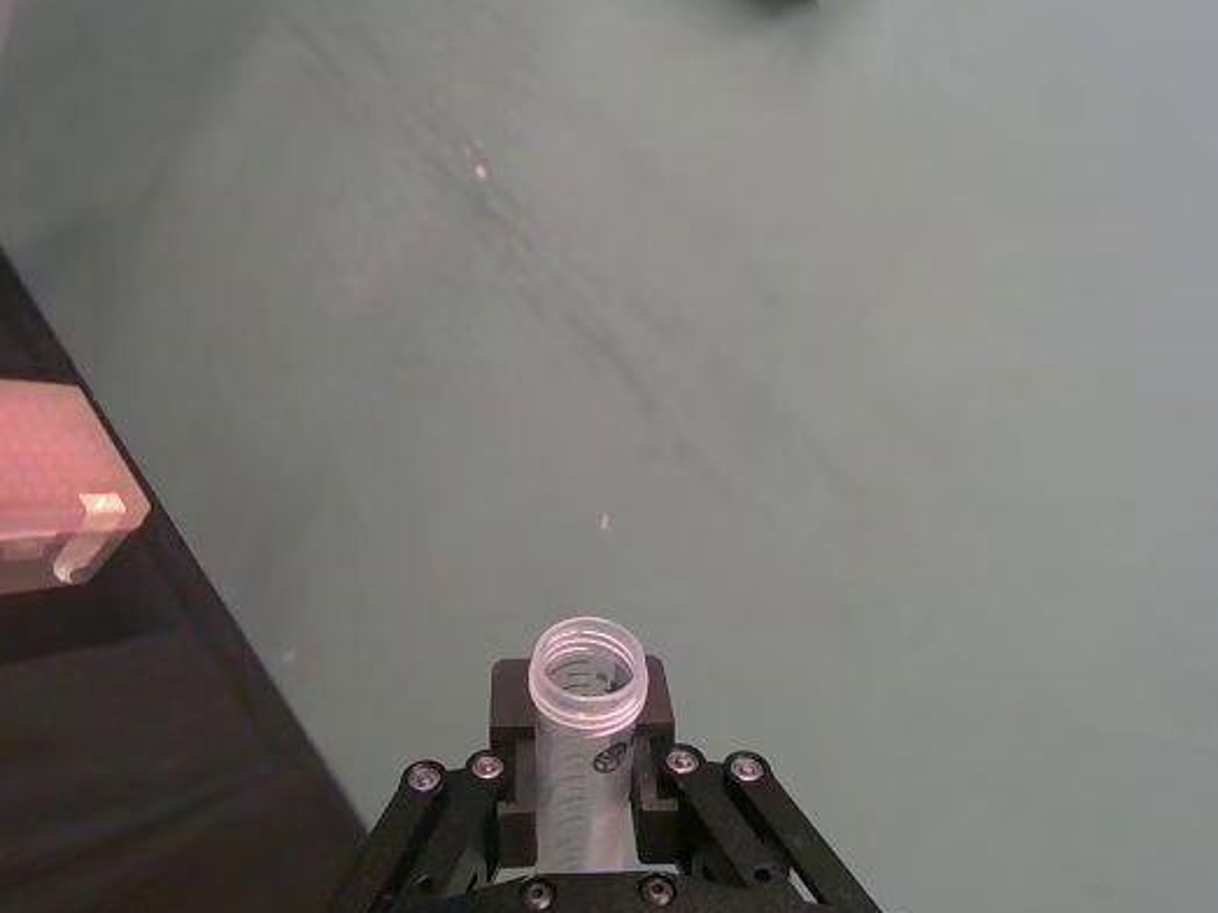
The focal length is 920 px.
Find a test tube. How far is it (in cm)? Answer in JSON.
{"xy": [590, 676], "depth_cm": 14.8}
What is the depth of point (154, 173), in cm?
104.8
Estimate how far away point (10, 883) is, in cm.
31.2
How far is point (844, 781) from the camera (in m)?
0.679
